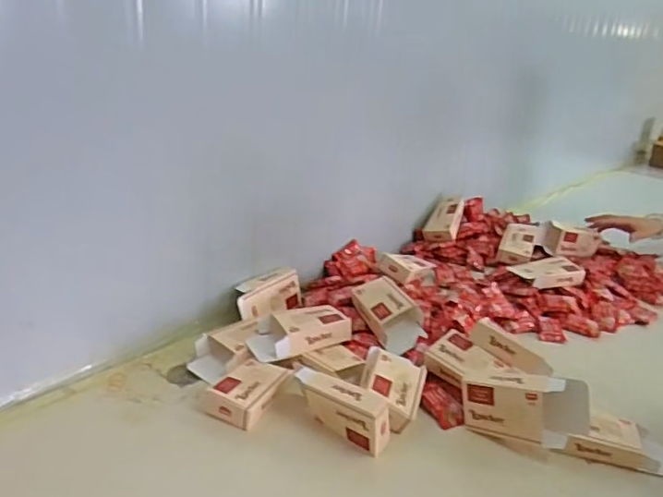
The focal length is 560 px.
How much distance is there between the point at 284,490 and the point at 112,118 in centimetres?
54.4

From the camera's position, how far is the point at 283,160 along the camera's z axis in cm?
98.6

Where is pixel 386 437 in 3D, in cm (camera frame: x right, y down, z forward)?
(6.7, 22.9, 67.8)

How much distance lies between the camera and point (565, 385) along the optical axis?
2.227ft

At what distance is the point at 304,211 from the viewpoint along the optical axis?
1.049m

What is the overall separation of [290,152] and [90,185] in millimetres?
350

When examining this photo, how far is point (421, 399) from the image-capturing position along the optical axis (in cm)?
76.0

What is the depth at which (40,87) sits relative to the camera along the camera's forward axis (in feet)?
2.333

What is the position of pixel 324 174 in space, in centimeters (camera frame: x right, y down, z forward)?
(-1.3, -14.3, 107.7)

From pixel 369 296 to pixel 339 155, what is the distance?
0.313 metres

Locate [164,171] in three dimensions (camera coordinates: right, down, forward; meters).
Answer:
(-0.253, -0.117, 0.849)

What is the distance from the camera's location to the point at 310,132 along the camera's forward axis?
1026 millimetres

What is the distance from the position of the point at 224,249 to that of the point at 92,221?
0.212 m

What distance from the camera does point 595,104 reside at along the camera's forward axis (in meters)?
2.028

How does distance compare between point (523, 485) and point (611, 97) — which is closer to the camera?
point (523, 485)

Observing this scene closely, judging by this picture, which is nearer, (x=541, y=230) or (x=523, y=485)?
(x=523, y=485)

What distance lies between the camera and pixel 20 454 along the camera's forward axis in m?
0.634

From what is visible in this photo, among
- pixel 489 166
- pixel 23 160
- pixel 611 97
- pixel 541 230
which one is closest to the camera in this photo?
pixel 23 160

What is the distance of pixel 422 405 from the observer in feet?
2.471

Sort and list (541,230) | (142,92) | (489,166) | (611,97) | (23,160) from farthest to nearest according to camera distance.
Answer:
1. (611,97)
2. (489,166)
3. (541,230)
4. (142,92)
5. (23,160)

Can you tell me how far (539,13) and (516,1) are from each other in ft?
0.544

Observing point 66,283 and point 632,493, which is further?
point 66,283

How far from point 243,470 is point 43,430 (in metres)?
0.254
